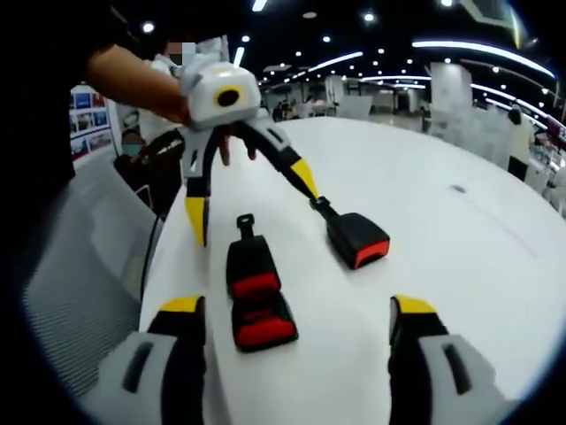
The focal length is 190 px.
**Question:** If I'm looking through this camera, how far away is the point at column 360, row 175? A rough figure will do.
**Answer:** ~0.38 m

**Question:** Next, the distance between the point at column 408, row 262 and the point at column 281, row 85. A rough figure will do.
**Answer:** ~6.69 m

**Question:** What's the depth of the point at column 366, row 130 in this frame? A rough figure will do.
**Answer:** ~0.86 m

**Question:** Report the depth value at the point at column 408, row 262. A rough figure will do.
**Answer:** ~0.18 m

